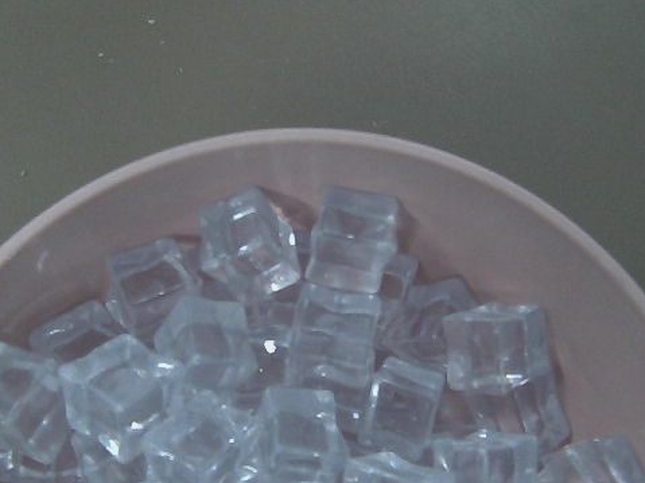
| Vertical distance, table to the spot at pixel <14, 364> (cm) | 8.0 |
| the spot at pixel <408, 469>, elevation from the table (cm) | 6.0 |
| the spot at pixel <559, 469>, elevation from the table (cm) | 6.0 |
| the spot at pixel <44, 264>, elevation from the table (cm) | 8.7 |
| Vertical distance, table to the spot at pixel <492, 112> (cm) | 0.0 |
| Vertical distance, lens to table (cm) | 24.8 |
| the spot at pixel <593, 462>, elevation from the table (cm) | 6.5 |
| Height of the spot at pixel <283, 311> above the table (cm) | 6.4 |
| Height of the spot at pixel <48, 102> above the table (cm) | 0.0 |
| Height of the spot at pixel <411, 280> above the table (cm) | 5.5 |
